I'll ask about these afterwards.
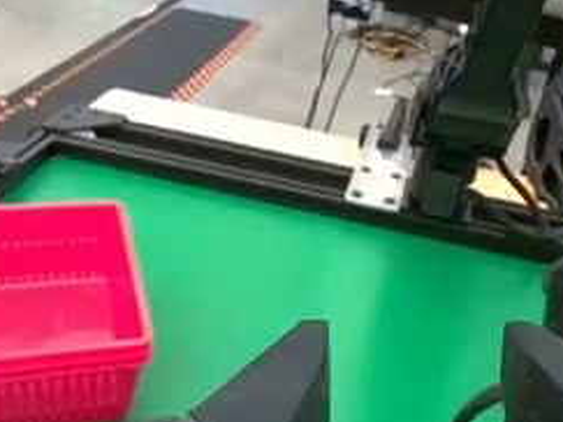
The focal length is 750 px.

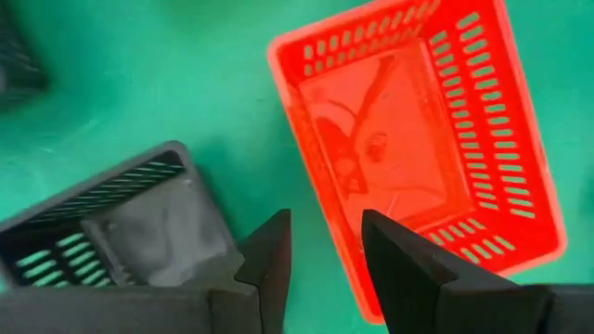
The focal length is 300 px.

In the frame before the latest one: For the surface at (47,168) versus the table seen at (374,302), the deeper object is the surface at (47,168).
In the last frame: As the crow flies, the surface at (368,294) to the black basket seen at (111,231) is 17.5 cm.
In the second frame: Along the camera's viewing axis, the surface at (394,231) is 8.0 cm out.
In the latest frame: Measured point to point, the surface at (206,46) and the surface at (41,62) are 10.6 cm apart.
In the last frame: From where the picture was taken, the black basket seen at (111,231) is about 20.5 cm away.
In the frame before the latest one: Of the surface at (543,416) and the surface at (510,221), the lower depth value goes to the surface at (543,416).
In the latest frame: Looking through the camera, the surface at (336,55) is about 16.8 cm away.
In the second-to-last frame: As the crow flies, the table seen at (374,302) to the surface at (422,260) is 8.3 cm.
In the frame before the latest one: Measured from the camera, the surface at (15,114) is 280.4 cm away.
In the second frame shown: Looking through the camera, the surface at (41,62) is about 19.0 cm away.
